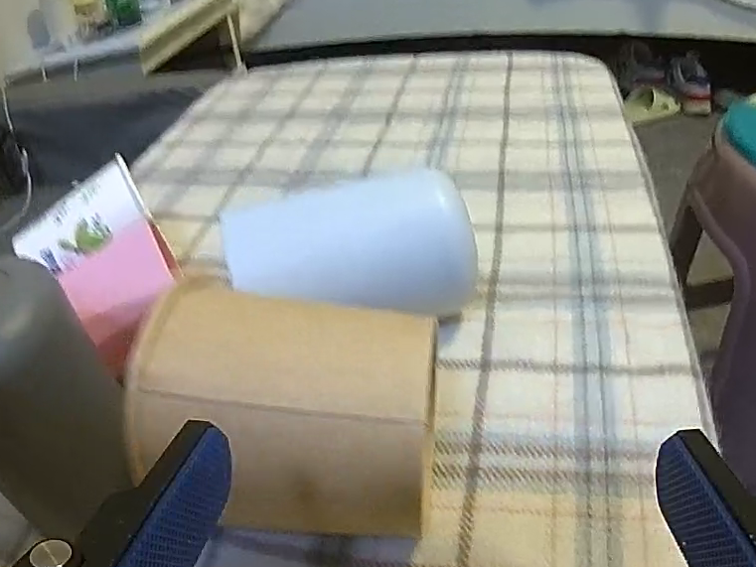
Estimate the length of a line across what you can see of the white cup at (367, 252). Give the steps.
Actual size ≈ 10.0 cm
Edges: (229, 275), (473, 235)
Size in pixels = √((473 − 229)² + (275 − 235)²) = 247 px
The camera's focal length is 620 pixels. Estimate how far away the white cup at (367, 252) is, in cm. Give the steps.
Distance from the camera = focal length × actual size ÷ size in pixels = 620 × 10.0 ÷ 247 = 25.1 cm
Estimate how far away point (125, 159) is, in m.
0.87
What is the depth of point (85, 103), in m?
0.83
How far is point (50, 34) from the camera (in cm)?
108.9
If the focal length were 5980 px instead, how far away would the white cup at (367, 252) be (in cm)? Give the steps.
Distance from the camera = focal length × actual size ÷ size in pixels = 5980 × 10.0 ÷ 247 = 242.1 cm
